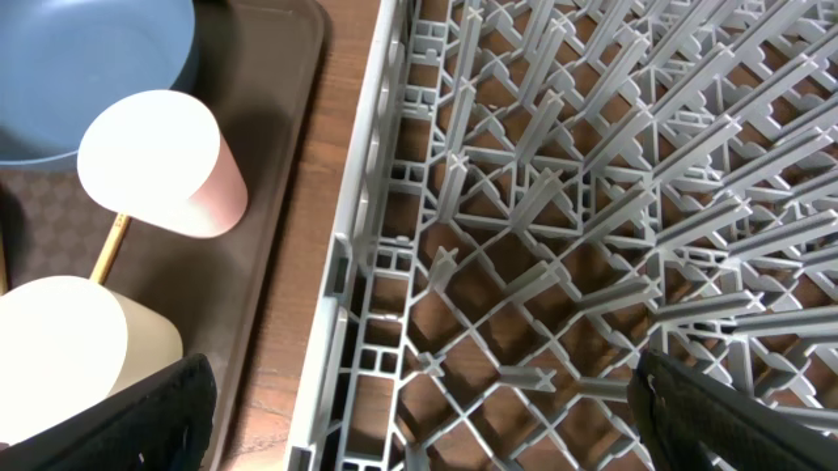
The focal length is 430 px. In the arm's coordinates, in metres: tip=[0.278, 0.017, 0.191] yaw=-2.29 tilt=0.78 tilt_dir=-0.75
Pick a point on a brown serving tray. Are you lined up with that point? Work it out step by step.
Brown serving tray: pixel (197, 279)
Spot straight below the gripper: (406, 388)
Gap right in the picture ≈ -0.148 m
Gap up in the picture ≈ 0.071 m
Picture right, in the arm's axes = (cos(yaw), sin(yaw)) = (cos(-2.29), sin(-2.29)) = (-0.659, -0.752)
Picture up, in the arm's axes = (-sin(yaw), cos(yaw)) = (0.752, -0.659)
Move = gap right * picture right + gap up * picture up = -0.148 * (-0.659, -0.752) + 0.071 * (0.752, -0.659) = (0.151, 0.065) m
Target = tip + move = (0.278, 0.017) + (0.151, 0.065) = (0.429, 0.082) m
Length of the move = sqrt(0.151^2 + 0.065^2) = 0.164 m
Lined up (within 0.02 m)? 0.164 >= 0.02, so no
